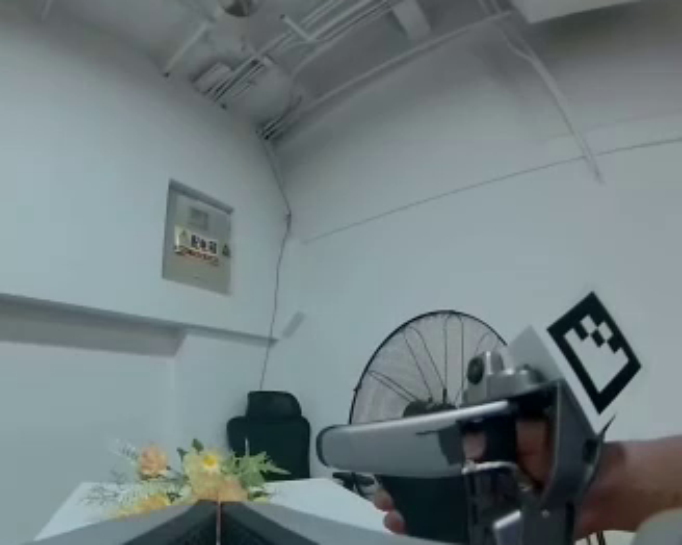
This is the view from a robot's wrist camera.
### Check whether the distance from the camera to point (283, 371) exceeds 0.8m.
Yes

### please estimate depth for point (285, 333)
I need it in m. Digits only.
1.966

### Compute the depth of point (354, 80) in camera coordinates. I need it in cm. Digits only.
208.9

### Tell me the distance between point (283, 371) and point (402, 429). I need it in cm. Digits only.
188.9

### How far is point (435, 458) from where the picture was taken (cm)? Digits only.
14.6

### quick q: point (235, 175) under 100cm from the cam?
No

